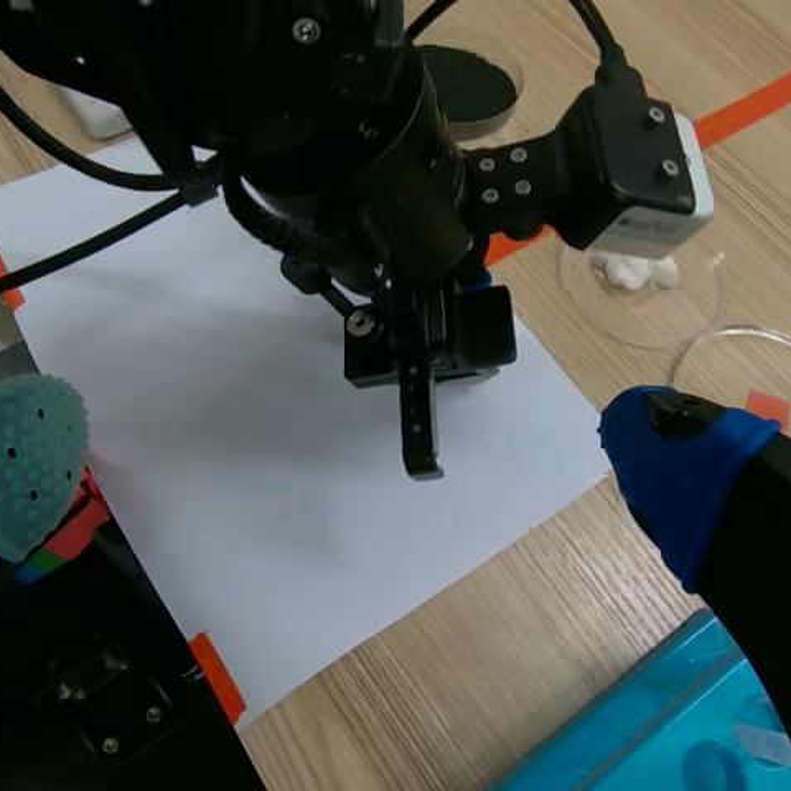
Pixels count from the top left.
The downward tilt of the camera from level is 65 deg.
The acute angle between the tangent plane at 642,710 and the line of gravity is 89 deg.
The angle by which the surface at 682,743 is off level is 21 deg.
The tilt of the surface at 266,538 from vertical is 90 deg.
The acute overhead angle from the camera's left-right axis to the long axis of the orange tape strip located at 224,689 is 55 deg.
